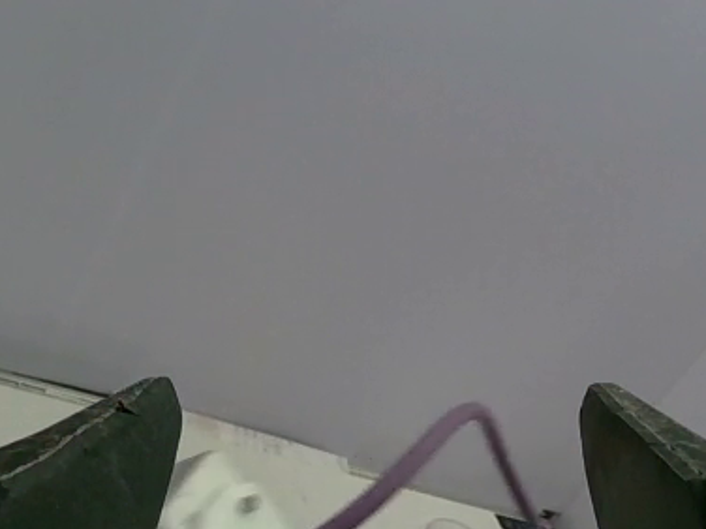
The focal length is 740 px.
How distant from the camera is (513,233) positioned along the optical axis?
2.917 feet

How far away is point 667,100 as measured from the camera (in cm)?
84.4

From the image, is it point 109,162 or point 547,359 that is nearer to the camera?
point 109,162

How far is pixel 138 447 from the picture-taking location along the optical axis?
0.425 ft

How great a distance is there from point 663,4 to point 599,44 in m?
0.080

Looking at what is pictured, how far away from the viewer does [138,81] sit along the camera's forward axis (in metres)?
0.716

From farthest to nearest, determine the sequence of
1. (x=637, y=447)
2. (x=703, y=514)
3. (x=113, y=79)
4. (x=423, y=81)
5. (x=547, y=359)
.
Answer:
(x=547, y=359) > (x=423, y=81) > (x=113, y=79) > (x=637, y=447) > (x=703, y=514)

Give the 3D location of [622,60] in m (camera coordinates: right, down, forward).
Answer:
(0.298, -0.224, 0.809)

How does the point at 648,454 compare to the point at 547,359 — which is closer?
the point at 648,454

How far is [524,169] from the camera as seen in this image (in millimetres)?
850

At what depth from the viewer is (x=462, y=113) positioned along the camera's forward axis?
80.1 cm

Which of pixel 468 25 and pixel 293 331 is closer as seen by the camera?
pixel 468 25

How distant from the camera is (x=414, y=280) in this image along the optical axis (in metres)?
0.892

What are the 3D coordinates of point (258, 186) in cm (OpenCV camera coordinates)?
(-9.9, -8.1, 79.2)

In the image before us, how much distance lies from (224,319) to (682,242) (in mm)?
598

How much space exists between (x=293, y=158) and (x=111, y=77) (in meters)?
0.189

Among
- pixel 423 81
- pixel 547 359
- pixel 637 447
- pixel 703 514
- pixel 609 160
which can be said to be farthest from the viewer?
pixel 547 359

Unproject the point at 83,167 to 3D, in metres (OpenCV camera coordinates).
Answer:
(-0.262, -0.093, 0.744)

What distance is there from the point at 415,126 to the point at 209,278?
0.281 m

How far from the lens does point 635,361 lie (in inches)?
40.93

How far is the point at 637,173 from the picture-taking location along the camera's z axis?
0.885m

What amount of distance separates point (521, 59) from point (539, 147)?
106 millimetres

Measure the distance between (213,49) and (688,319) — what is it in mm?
738
